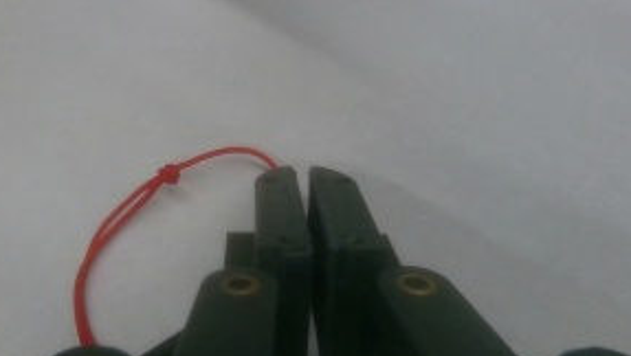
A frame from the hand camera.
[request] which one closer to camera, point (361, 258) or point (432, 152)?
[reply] Point (361, 258)
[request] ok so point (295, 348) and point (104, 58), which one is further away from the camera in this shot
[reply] Point (104, 58)
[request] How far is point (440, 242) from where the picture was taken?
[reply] About 12 cm
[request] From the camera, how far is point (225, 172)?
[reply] About 12 cm
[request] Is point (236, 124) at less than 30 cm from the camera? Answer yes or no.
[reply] Yes
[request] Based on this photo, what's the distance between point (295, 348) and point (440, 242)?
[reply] About 5 cm
